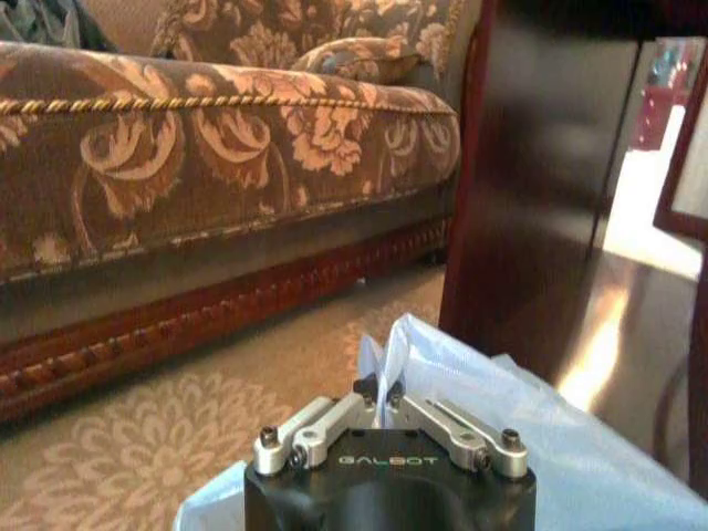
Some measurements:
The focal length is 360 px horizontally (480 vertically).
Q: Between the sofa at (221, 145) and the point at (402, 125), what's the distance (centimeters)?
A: approx 47.6 cm
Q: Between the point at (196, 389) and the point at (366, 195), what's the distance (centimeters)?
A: approx 48.3 cm
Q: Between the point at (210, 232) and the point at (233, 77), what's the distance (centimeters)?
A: approx 21.0 cm
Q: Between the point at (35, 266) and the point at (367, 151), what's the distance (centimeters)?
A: approx 60.7 cm
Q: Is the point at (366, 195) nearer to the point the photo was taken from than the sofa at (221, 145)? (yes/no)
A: No
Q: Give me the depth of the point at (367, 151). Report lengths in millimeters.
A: 832 mm, roughly.
